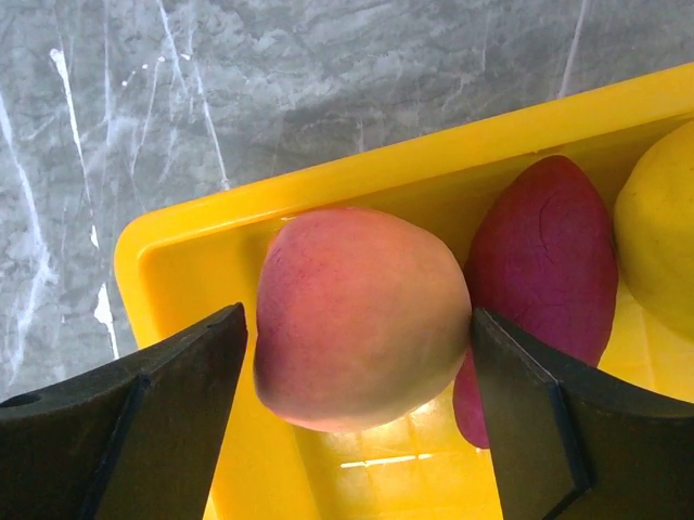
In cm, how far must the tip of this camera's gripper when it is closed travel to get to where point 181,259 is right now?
7.1

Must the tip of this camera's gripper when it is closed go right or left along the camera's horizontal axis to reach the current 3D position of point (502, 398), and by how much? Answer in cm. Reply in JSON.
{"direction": "right", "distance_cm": 3.3}

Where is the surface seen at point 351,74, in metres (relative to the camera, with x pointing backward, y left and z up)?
(-0.191, -0.002, 0.076)

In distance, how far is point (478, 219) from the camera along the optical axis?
18.7 cm

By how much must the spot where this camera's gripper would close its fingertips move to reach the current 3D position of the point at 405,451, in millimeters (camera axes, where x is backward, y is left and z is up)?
(-65, -23, -70)

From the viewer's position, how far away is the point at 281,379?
0.126 meters

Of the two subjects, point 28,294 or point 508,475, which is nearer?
point 508,475

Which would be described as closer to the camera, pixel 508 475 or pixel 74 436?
pixel 74 436

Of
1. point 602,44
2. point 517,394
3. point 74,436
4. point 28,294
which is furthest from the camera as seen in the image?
point 28,294

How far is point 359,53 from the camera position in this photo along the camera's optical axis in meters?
0.189

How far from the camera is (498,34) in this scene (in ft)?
0.571

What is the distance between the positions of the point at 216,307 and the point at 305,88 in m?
0.097

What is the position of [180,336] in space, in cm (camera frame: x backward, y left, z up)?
(-11.6, 4.0, -1.8)

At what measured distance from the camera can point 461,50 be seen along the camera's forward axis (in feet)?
0.586

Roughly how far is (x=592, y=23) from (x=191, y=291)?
178mm

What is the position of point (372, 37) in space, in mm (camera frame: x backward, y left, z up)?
(-186, -10, 89)

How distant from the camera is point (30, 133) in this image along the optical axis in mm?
237

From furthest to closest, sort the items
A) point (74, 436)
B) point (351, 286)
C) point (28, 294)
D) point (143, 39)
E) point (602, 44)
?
point (28, 294), point (143, 39), point (602, 44), point (351, 286), point (74, 436)

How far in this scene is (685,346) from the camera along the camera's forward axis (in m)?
0.175

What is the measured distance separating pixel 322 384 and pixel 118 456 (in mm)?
54

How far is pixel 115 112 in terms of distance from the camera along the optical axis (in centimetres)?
22.3

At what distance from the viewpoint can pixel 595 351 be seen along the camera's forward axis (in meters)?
0.147

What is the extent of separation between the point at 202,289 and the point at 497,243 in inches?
4.38

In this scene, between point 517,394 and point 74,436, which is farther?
point 517,394

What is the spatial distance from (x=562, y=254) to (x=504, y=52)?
8.5cm

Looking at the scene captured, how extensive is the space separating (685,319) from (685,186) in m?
0.039

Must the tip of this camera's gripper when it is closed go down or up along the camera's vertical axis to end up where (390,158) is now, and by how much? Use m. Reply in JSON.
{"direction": "up", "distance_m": 0.047}
